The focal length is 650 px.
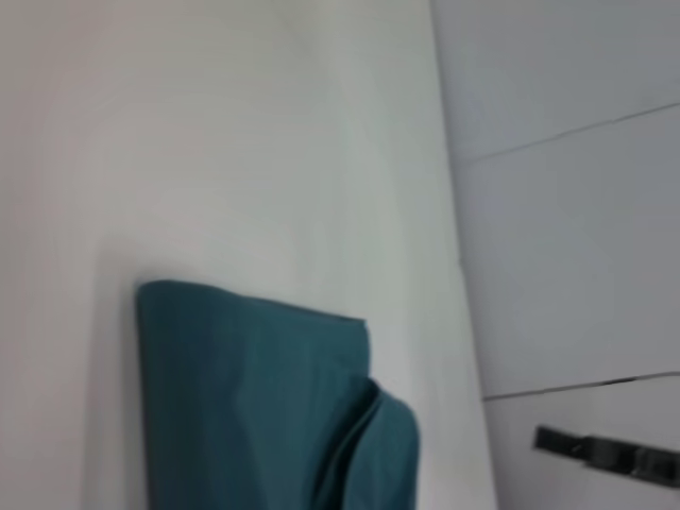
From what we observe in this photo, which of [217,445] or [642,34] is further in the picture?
[642,34]

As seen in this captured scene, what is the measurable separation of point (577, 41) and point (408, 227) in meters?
0.49

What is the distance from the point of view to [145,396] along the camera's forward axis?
270 millimetres

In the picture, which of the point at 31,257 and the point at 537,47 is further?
the point at 537,47

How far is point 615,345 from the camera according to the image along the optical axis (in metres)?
0.89

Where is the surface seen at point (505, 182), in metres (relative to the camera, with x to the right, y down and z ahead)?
(0.269, -0.120, 1.013)

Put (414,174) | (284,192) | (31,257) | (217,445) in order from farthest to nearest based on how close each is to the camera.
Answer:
(414,174), (284,192), (217,445), (31,257)

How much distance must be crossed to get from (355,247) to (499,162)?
53.8cm

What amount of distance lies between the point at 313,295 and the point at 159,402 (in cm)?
19.7

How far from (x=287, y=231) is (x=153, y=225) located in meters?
0.15

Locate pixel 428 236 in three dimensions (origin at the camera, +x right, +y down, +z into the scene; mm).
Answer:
(128, -30, 863)

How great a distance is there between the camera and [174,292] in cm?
29.1

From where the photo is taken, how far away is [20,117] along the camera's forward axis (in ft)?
0.79

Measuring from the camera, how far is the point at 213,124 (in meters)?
0.38

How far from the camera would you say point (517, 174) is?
1008 millimetres

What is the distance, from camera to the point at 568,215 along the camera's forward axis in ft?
3.15

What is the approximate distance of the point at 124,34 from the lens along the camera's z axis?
31.3 cm

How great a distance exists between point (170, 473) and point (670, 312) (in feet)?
2.60

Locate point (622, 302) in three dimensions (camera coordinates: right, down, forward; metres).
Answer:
(0.398, 0.060, 0.899)

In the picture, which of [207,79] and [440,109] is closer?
[207,79]

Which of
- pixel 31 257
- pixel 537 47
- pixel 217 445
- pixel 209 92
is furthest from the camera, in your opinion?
pixel 537 47

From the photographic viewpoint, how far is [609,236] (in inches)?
36.54

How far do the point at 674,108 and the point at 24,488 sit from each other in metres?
0.98
